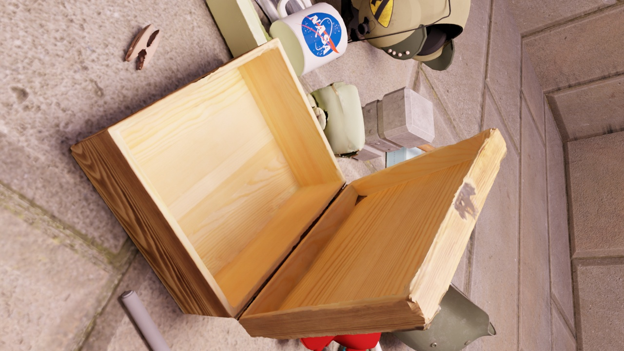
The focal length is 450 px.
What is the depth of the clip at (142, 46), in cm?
52.9
